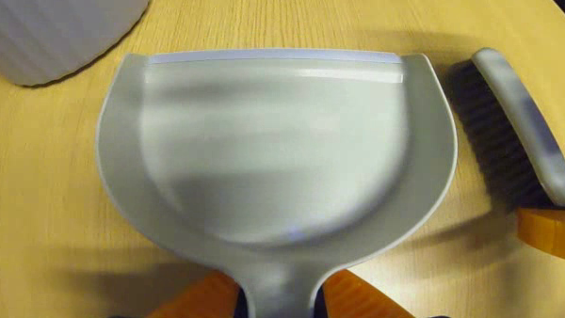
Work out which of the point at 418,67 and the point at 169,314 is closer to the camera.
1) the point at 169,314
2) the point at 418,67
1) the point at 169,314
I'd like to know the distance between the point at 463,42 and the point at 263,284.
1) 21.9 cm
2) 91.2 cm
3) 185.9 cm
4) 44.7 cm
1) 21.9 cm
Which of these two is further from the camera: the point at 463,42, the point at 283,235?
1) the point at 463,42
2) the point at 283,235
1) the point at 463,42
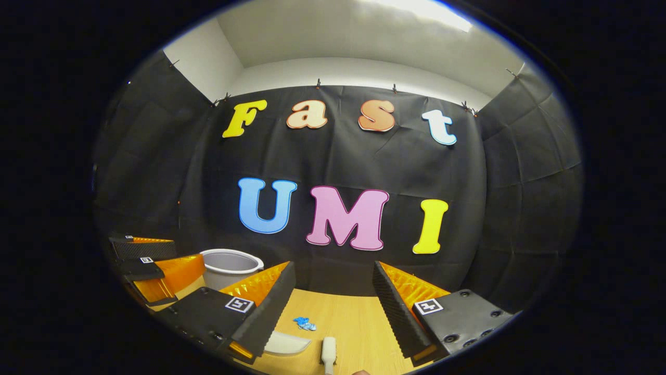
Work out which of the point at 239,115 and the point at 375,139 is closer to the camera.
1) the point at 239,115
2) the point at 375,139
2) the point at 375,139
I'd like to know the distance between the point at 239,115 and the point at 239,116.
0.6 cm
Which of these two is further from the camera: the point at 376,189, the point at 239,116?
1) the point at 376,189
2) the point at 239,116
2) the point at 239,116
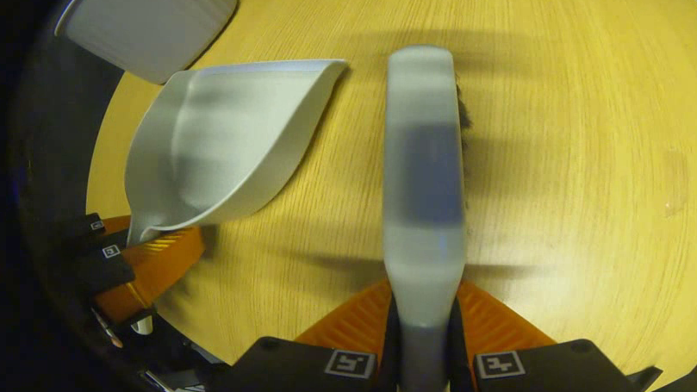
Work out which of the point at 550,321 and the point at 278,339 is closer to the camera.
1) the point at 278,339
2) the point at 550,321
1) the point at 278,339
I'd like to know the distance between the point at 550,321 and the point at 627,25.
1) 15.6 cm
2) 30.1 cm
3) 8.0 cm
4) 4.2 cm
2) 30.1 cm
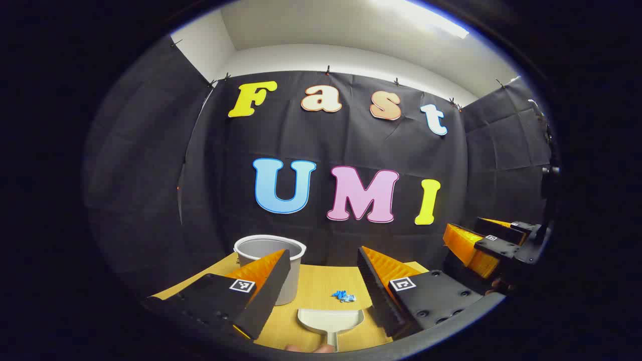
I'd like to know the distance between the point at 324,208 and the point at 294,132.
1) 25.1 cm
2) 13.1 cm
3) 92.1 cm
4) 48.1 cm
4) 48.1 cm
